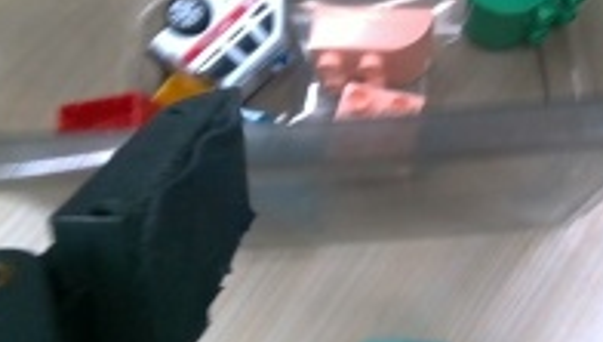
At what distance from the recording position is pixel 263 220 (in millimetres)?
230

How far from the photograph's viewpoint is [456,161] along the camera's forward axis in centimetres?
13.4

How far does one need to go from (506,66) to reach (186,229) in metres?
0.227

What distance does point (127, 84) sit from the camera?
12.01 inches

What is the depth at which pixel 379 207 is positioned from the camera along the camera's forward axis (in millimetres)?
220

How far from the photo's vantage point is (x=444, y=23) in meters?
0.291

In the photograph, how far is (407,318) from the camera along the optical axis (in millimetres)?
249

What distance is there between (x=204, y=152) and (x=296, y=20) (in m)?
0.222

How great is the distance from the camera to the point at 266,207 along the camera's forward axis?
0.215 meters

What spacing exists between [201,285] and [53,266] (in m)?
0.018

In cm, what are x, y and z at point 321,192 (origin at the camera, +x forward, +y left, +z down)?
(20.1, -0.7, 0.6)

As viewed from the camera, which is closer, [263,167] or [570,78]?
[263,167]

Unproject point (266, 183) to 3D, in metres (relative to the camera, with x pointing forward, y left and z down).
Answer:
(0.144, 0.007, 0.002)

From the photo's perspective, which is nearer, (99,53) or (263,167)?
(263,167)

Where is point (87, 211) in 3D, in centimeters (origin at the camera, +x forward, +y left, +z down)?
(7.5, 2.2, 0.4)

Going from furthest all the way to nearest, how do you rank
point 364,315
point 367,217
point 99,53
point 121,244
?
1. point 99,53
2. point 364,315
3. point 367,217
4. point 121,244

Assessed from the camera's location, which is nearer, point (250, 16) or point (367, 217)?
point (367, 217)

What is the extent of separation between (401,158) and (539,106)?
0.031 m

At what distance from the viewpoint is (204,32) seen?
0.257 metres

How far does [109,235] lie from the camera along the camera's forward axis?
7.3cm

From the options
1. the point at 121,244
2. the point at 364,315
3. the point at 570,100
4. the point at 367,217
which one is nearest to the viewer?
the point at 121,244

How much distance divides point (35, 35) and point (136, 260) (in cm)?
19.8
